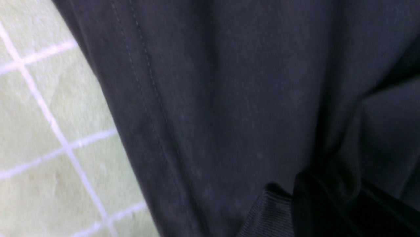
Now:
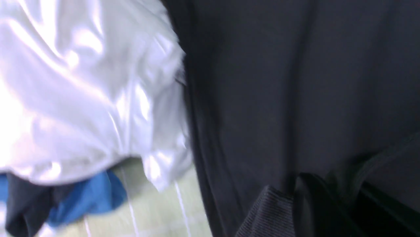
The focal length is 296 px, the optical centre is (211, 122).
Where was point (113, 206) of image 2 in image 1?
out of view
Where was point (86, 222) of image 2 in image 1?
out of view
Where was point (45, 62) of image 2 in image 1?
out of view
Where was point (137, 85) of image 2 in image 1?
out of view
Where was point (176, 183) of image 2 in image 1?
out of view
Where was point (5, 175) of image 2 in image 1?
out of view
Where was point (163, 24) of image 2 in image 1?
out of view
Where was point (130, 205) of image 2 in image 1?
out of view
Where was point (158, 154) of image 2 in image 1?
out of view
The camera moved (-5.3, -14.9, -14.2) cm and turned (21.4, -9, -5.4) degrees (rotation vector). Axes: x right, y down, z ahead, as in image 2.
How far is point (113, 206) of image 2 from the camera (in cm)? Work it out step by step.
Same point in image 1: out of view, so can't triangulate
Estimated depth ≈ 25.0 cm
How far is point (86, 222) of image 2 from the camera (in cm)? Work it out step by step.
Same point in image 1: out of view, so can't triangulate
Estimated depth ≈ 28.3 cm
